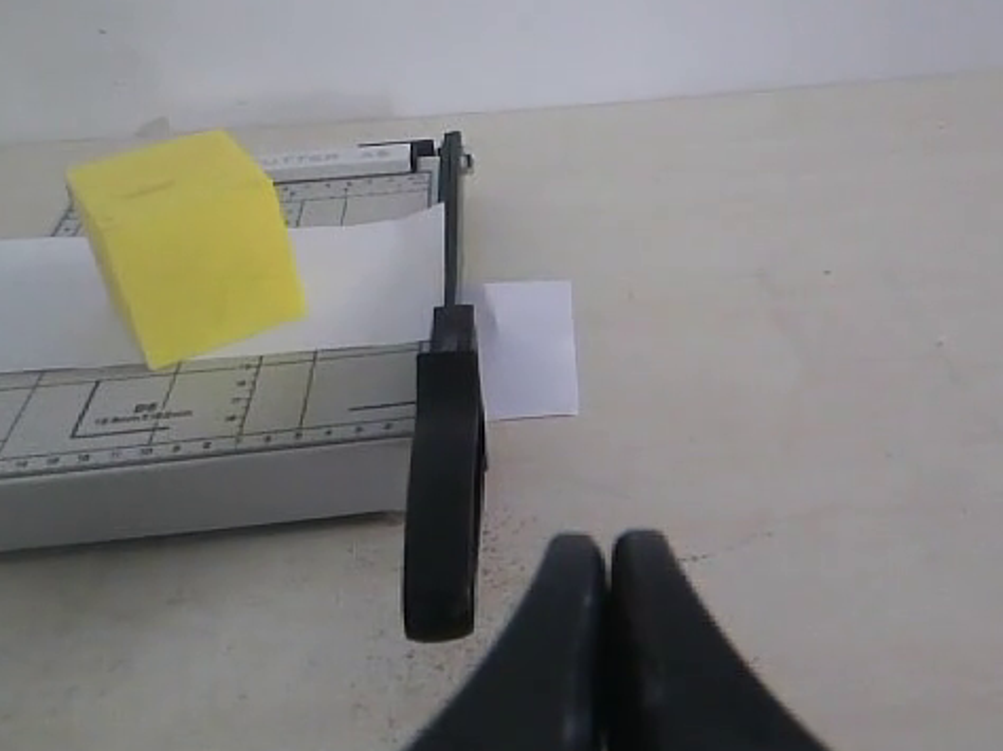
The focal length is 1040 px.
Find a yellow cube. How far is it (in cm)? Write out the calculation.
Location: (183, 218)
Edges: (155, 145), (227, 343)
Size in pixels = sqrt((227 - 155)^2 + (343 - 145)^2) = 211 px
Actual size ≈ 8.3 cm
Distance = focal length * actual size / size in pixels = 1040 * 8.3 / 211 = 40.9 cm
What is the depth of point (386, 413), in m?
0.366
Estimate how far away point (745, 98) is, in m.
0.672
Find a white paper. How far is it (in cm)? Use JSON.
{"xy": [525, 324], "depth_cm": 47.4}
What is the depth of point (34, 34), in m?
0.615
